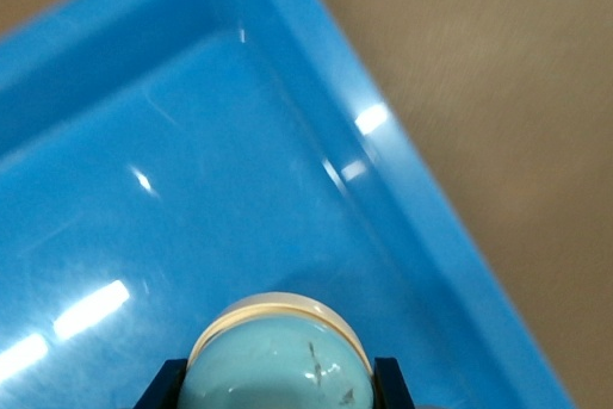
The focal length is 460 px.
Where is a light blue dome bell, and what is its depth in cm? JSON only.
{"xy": [278, 398], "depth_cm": 12.3}
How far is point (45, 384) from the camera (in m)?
0.180
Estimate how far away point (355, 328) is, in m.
0.182
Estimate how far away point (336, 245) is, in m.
0.184
